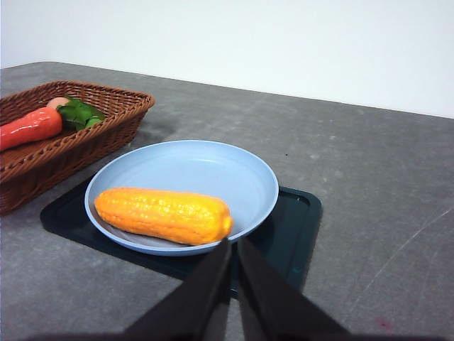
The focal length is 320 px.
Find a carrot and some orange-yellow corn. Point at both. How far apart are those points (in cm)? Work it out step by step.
Carrot: pixel (41, 123), depth: about 43.9 cm
Orange-yellow corn: pixel (180, 217), depth: about 27.4 cm
Offset across the image: about 23.9 cm
Depth offset = 43.9 - 27.4 = 16.5 cm
Distance = sqrt(offset across the image^2 + depth offset^2) = sqrt(23.9^2 + 16.5^2) = 29.0 cm
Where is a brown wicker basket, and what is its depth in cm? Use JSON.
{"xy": [35, 166], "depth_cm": 31.6}
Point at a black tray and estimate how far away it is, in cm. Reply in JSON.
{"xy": [284, 237], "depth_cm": 31.5}
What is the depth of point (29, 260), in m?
0.283
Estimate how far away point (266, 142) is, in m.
0.510
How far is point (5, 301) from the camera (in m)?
0.245
